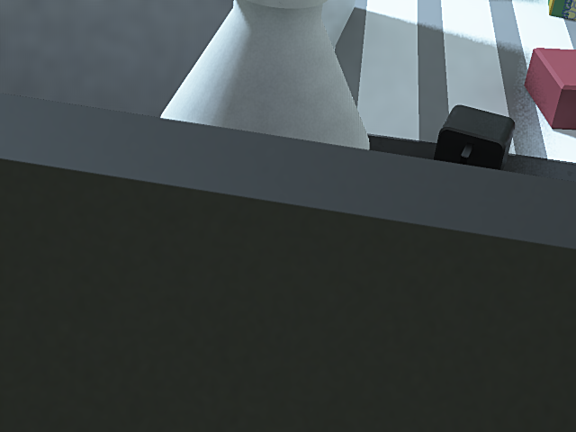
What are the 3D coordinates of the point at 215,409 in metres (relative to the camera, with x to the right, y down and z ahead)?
(-0.012, 0.033, 0.177)

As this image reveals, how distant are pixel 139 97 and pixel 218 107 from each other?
0.28 m

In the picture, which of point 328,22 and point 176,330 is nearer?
point 176,330

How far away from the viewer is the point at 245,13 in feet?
0.97

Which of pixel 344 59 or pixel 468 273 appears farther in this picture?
pixel 344 59

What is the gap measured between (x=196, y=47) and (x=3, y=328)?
1.294 feet

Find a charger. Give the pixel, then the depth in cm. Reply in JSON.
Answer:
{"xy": [475, 138], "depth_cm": 57.0}

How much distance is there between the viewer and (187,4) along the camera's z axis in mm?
541

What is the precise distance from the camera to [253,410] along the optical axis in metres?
0.18

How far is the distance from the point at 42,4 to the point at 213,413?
427 mm

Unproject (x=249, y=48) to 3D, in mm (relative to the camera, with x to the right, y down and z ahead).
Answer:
(-11, -48, 297)

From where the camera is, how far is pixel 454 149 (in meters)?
0.58

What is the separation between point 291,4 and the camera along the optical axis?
0.29m

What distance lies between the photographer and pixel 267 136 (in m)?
0.17

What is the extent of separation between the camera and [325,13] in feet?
2.12

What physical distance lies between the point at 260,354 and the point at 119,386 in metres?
0.03

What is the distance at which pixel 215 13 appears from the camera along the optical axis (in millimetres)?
540

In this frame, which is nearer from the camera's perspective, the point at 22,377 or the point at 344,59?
the point at 22,377
